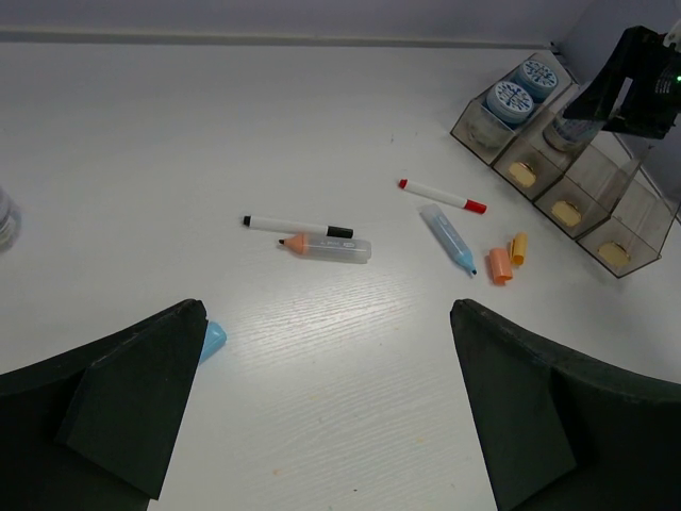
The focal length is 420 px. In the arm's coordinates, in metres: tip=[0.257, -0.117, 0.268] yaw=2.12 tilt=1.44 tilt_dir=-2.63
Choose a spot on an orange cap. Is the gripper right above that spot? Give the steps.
Orange cap: at (500, 261)
Going straight down, the gripper lands at: (259, 426)
Error right in the picture: about 0.269 m
Error up in the picture: about 0.198 m
Picture right, in the arm's axes = (cos(yaw), sin(yaw)) = (cos(2.12), sin(2.12)) = (-0.522, 0.853)
Picture up, in the arm's axes = (-sin(yaw), cos(yaw)) = (-0.853, -0.522)
Move = error right * picture right + error up * picture up = 0.269 * (-0.522, 0.853) + 0.198 * (-0.853, -0.522) = (-0.309, 0.126) m
Target = tip + move = (0.257, -0.117) + (-0.309, 0.126) = (-0.052, 0.009) m
Distance to move = sqrt((-0.309)^2 + 0.126^2) = 0.334 m
Lined up (within 0.02 m)? 0.334 >= 0.02, so no
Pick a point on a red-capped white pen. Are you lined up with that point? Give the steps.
Red-capped white pen: at (408, 185)
Going straight down, the gripper lands at: (259, 426)
Error right in the picture: about 0.157 m
Error up in the picture: about 0.295 m
Picture right, in the arm's axes = (cos(yaw), sin(yaw)) = (cos(2.12), sin(2.12)) = (-0.522, 0.853)
Picture up, in the arm's axes = (-sin(yaw), cos(yaw)) = (-0.853, -0.522)
Move = error right * picture right + error up * picture up = 0.157 * (-0.522, 0.853) + 0.295 * (-0.853, -0.522) = (-0.334, -0.020) m
Target = tip + move = (0.257, -0.117) + (-0.334, -0.020) = (-0.077, -0.137) m
Distance to move = sqrt((-0.334)^2 + (-0.020)^2) = 0.335 m
Lined up (within 0.02 m)? 0.335 >= 0.02, so no
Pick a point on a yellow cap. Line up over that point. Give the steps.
Yellow cap: at (518, 247)
Going straight down, the gripper lands at: (259, 426)
Error right in the picture: about 0.298 m
Error up in the picture: about 0.221 m
Picture right, in the arm's axes = (cos(yaw), sin(yaw)) = (cos(2.12), sin(2.12)) = (-0.522, 0.853)
Picture up, in the arm's axes = (-sin(yaw), cos(yaw)) = (-0.853, -0.522)
Move = error right * picture right + error up * picture up = 0.298 * (-0.522, 0.853) + 0.221 * (-0.853, -0.522) = (-0.344, 0.139) m
Target = tip + move = (0.257, -0.117) + (-0.344, 0.139) = (-0.087, 0.022) m
Distance to move = sqrt((-0.344)^2 + 0.139^2) = 0.371 m
Lined up already (within 0.02 m)? 0.371 >= 0.02, so no
